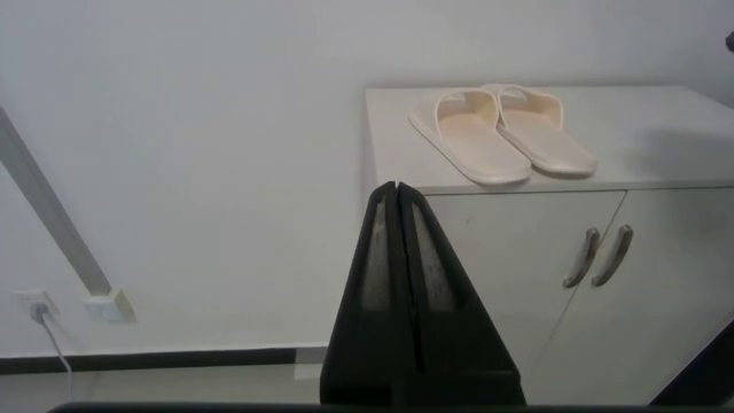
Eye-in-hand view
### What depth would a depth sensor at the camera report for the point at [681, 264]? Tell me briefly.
Close to 44.3 centimeters.

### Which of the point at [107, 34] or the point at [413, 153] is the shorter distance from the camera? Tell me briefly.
The point at [413, 153].

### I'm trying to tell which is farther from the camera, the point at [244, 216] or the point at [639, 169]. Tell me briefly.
It's the point at [244, 216].

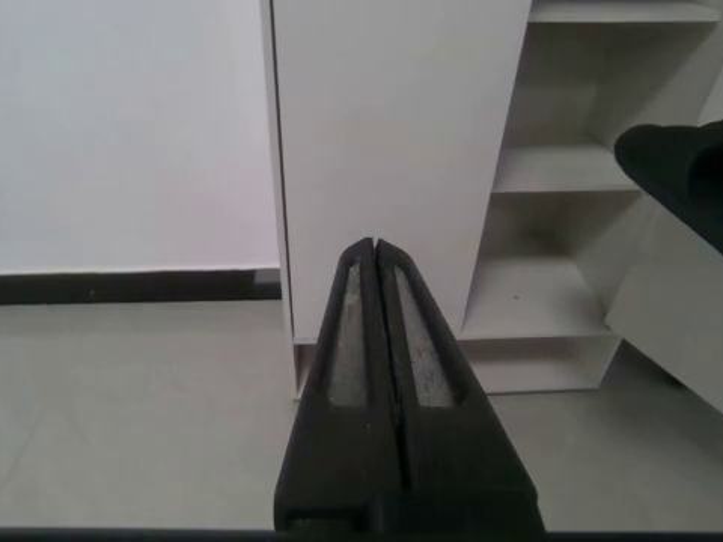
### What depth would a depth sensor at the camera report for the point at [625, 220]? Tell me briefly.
Close to 67.9 centimeters.

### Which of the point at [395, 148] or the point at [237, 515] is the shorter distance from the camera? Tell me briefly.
The point at [395, 148].

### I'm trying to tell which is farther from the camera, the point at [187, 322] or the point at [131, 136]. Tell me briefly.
It's the point at [187, 322].

